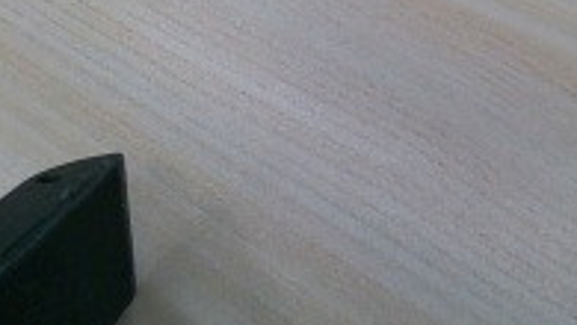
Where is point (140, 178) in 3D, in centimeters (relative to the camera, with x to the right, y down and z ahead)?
(-2.4, 0.3, 11.1)

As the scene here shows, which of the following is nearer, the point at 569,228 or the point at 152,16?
the point at 569,228

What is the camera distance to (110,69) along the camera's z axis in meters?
0.120

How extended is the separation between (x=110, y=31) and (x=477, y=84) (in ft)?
0.226

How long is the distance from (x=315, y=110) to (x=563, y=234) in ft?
0.152

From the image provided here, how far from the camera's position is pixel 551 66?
111 mm

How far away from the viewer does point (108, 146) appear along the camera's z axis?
114mm

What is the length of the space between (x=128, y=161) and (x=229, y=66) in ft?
0.080

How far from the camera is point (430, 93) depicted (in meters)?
0.112

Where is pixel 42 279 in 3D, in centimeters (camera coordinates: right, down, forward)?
(-2.5, 1.2, 7.0)

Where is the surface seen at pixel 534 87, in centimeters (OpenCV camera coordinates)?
(4.4, -1.3, 11.0)

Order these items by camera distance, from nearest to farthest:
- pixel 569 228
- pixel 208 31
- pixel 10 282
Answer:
pixel 10 282 < pixel 569 228 < pixel 208 31

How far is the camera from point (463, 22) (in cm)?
11.7

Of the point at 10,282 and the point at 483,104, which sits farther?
the point at 483,104

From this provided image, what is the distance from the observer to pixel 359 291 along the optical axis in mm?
99

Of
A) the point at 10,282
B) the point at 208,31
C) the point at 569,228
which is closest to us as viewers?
the point at 10,282

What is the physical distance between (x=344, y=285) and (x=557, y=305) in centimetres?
3.3

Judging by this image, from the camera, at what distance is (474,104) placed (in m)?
0.110

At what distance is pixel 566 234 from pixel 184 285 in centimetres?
6.0

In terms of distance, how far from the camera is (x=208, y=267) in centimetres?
10.3

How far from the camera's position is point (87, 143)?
11.4 centimetres

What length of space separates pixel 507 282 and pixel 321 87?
4.6 centimetres

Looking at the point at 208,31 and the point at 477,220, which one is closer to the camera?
the point at 477,220
